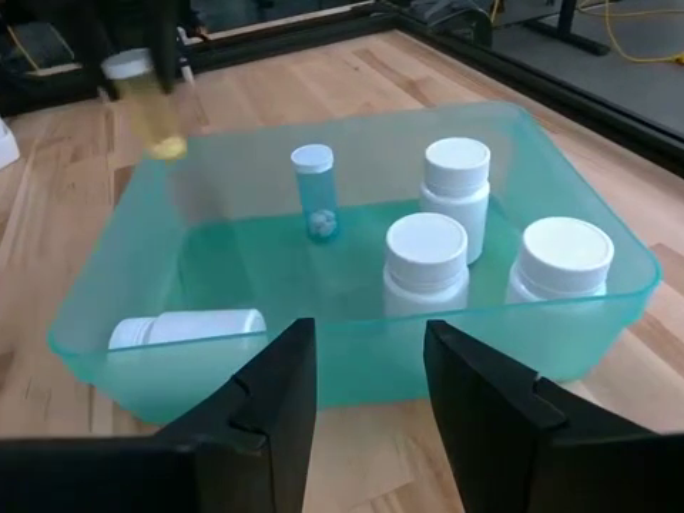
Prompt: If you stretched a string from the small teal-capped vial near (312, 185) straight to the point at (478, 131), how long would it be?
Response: about 11.9cm

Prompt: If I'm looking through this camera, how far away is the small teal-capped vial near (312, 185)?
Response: about 28.7cm

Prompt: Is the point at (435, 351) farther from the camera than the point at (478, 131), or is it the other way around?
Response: the point at (478, 131)

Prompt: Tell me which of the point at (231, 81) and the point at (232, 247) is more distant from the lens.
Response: the point at (231, 81)

